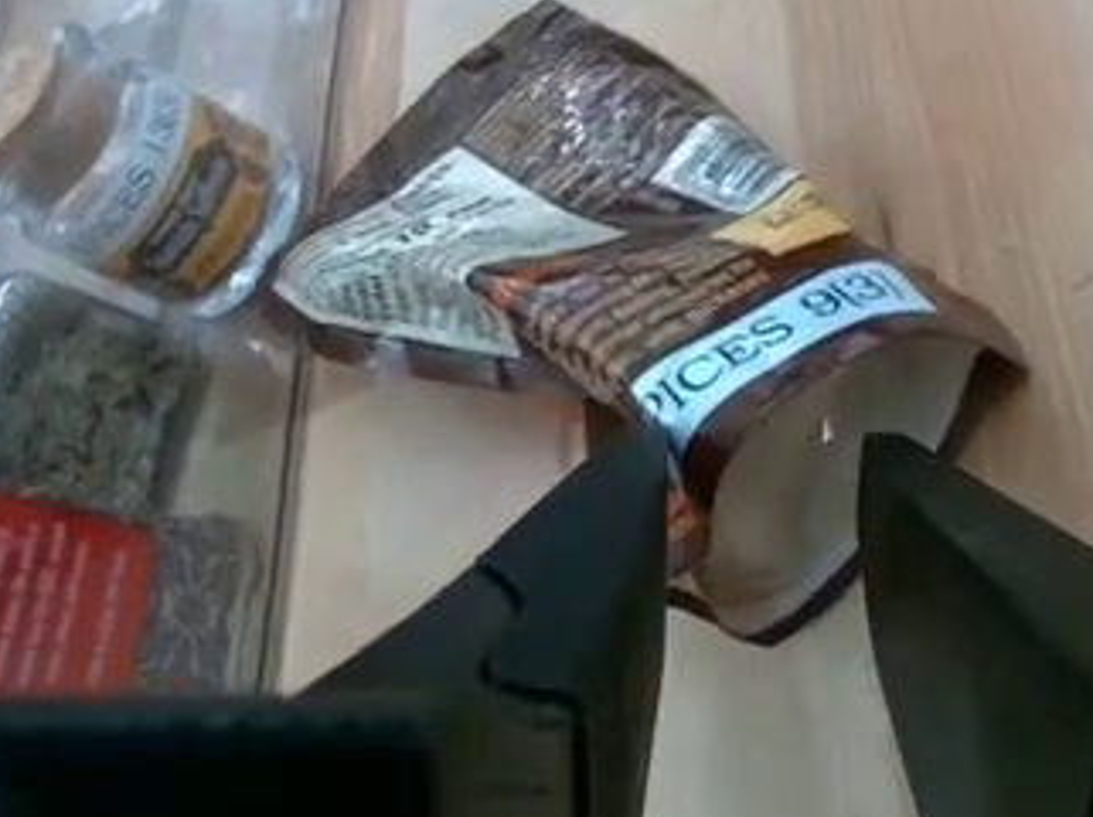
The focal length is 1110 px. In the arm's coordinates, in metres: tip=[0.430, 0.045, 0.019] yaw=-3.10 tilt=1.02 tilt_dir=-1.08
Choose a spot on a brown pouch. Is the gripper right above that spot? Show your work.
Brown pouch: at (635, 318)
Going straight down, the gripper lands at: (774, 479)
Gap right in the picture ≈ -0.016 m
Gap up in the picture ≈ 0.023 m
Picture right, in the arm's axes = (cos(yaw), sin(yaw)) = (cos(-3.10), sin(-3.10)) = (-0.999, -0.042)
Picture up, in the arm's axes = (-sin(yaw), cos(yaw)) = (0.042, -0.999)
Move = gap right * picture right + gap up * picture up = -0.016 * (-0.999, -0.042) + 0.023 * (0.042, -0.999) = (0.017, -0.022) m
Goal = tip + move = (0.430, 0.045) + (0.017, -0.022) = (0.447, 0.023) m
Length of the move = sqrt(0.017^2 + (-0.022)^2) = 0.028 m
Lined up (within 0.02 m)? 0.028 >= 0.02, so no
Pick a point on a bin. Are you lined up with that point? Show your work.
Bin: at (311, 11)
Going straight down, the gripper lands at: (774, 479)
Gap right in the picture ≈ -0.128 m
Gap up in the picture ≈ 0.147 m
Picture right, in the arm's axes = (cos(yaw), sin(yaw)) = (cos(-3.10), sin(-3.10)) = (-0.999, -0.042)
Picture up, in the arm's axes = (-sin(yaw), cos(yaw)) = (0.042, -0.999)
Move = gap right * picture right + gap up * picture up = -0.128 * (-0.999, -0.042) + 0.147 * (0.042, -0.999) = (0.134, -0.141) m
Goal = tip + move = (0.430, 0.045) + (0.134, -0.141) = (0.564, -0.096) m
Length of the move = sqrt(0.134^2 + (-0.141)^2) = 0.195 m
Lined up (within 0.02 m)? 0.195 >= 0.02, so no
